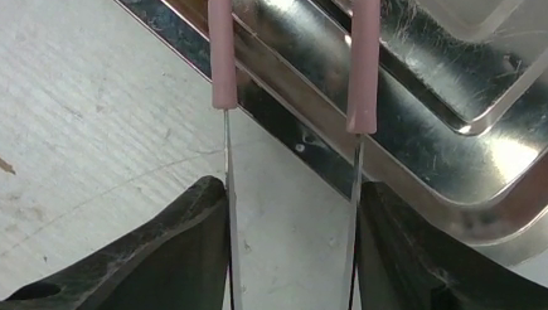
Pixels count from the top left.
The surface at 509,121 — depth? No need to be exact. Around 18 centimetres.
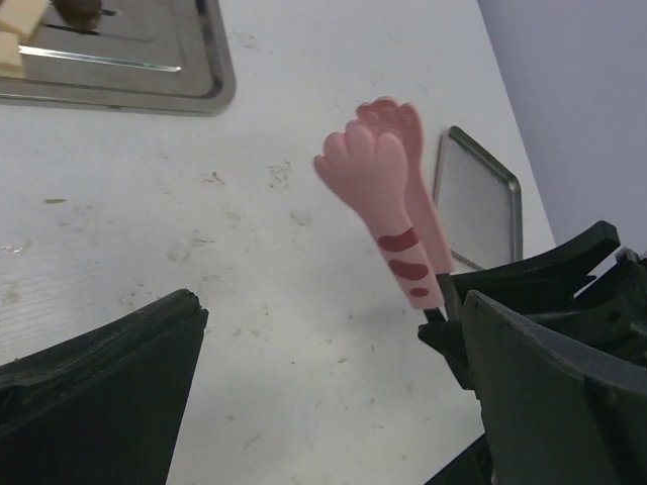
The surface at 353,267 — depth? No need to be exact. Around 46 centimetres.
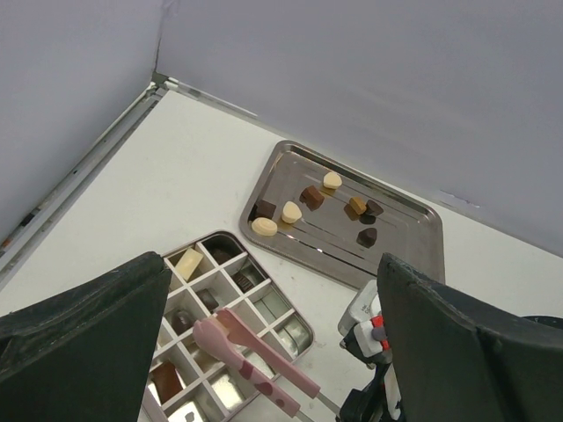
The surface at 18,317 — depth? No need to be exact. Around 8 centimetres.
